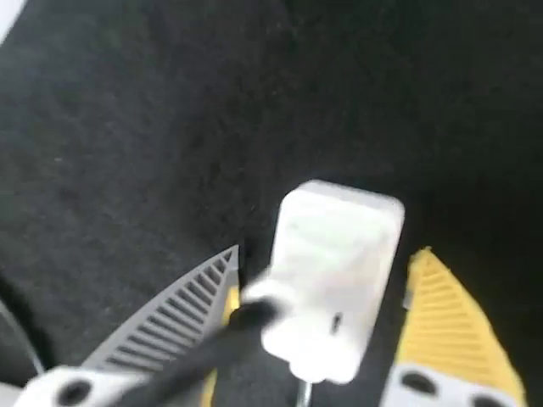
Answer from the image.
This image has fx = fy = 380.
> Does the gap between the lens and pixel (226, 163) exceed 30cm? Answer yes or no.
No
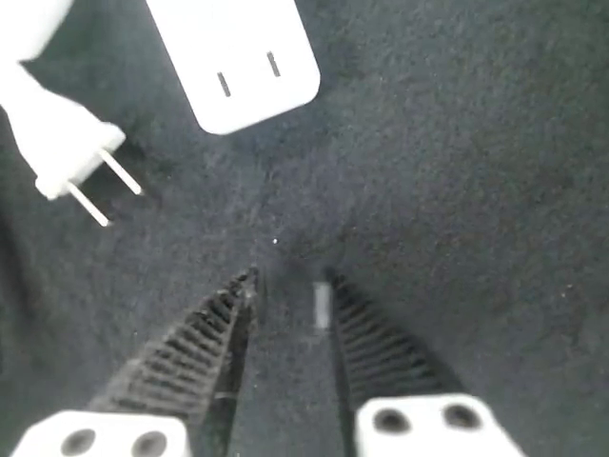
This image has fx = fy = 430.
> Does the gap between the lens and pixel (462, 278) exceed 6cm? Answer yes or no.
Yes
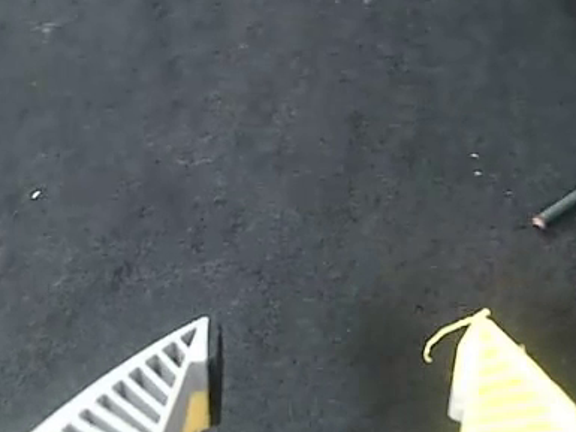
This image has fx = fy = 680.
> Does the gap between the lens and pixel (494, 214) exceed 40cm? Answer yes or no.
No
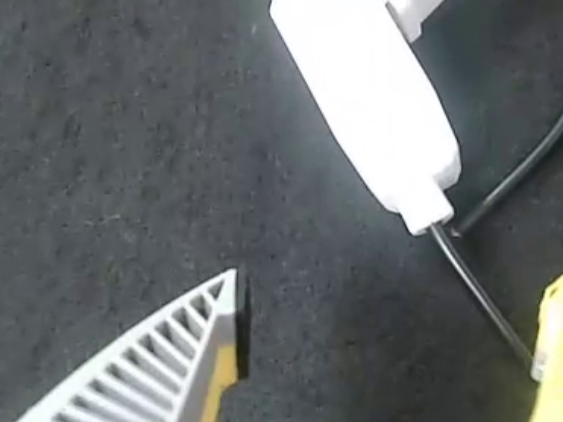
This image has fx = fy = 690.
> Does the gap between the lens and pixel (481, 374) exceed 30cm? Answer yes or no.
No
